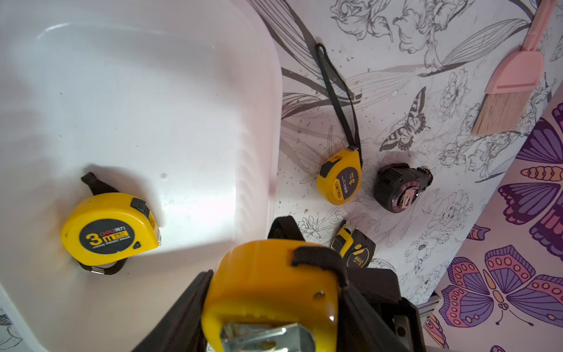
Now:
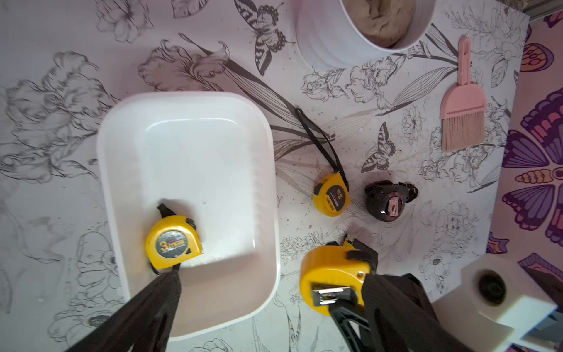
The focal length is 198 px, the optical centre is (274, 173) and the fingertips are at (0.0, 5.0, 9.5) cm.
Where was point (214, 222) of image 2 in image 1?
[179, 203]
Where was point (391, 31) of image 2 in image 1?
out of view
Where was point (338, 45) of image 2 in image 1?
out of view
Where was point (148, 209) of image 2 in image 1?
[64, 181]
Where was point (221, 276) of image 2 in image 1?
[188, 266]
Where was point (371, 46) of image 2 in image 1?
out of view
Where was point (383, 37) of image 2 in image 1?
out of view
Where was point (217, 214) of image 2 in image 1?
[184, 191]
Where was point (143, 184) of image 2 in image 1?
[49, 139]
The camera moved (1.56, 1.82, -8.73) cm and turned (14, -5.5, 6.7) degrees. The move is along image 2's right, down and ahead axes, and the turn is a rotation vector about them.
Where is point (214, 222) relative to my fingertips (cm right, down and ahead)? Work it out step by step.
In image 1: (179, 203)
Lens distortion: small
With the camera's turn undone = (179, 203) rotated by (-14, 5.5, -6.7) degrees = (202, 264)
Shift in y = 264 - 222 = 42 px
Pixels from centre = 264 - 173 = 91 px
Depth = (focal length * move down - pixels from centre * move ahead) / shift = (198 * 1.82 - 91 * (-8.73)) / 42 = (360.36 - (-794.43)) / 42 = 1154.79 / 42 = 27.5 cm
Right of the camera ≈ -8.3 cm
Down from the camera ≈ 6.4 cm
From the fingertips = (right, down, depth) - fingertips = (-8.3, 6.4, 27.5) - (0.0, 5.0, 9.5) = (-8.3, 1.4, 18.0) cm
Between the fingers? no
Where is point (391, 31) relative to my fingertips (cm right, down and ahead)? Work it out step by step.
In image 1: out of view, so can't triangulate
Depth ≈ 20.8 cm
Right of the camera ≈ 12.4 cm
Down from the camera ≈ -14.0 cm
From the fingertips = (right, down, depth) - fingertips = (12.4, -14.0, 20.8) - (0.0, 5.0, 9.5) = (12.4, -19.0, 11.3) cm
Between the fingers? no
